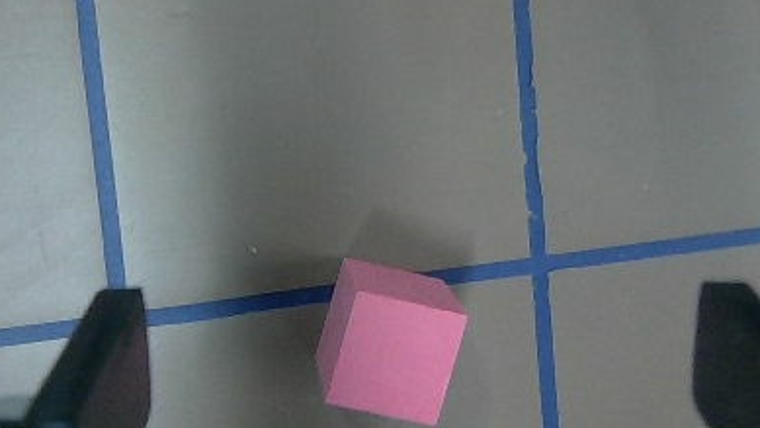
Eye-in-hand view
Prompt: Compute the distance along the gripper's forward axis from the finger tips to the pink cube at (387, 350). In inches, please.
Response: About 10.6 in.

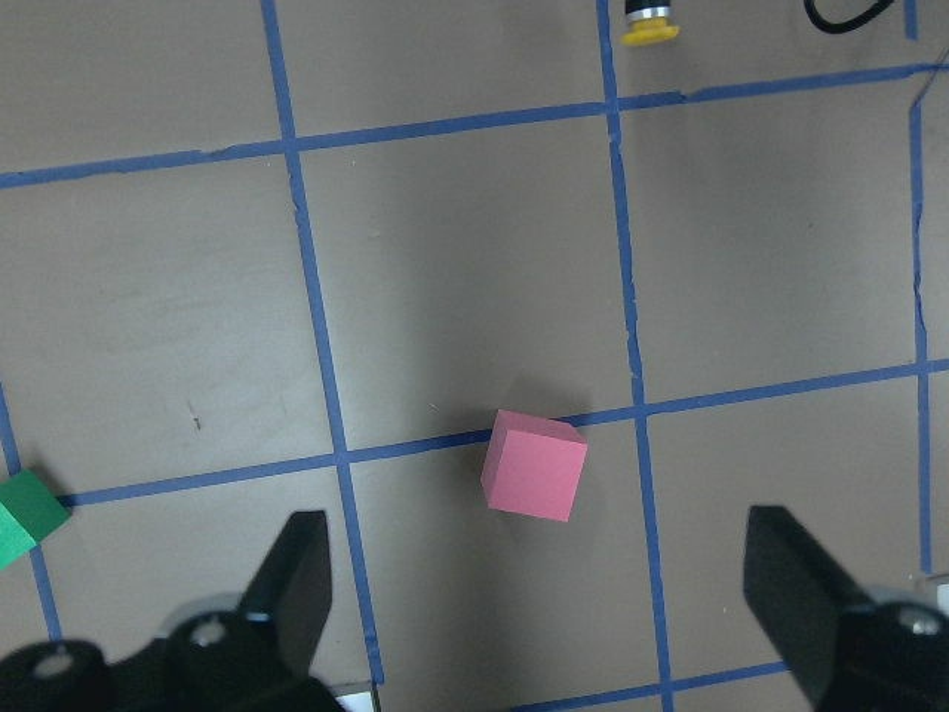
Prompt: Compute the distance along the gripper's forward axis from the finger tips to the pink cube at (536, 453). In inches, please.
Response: About 12.3 in.

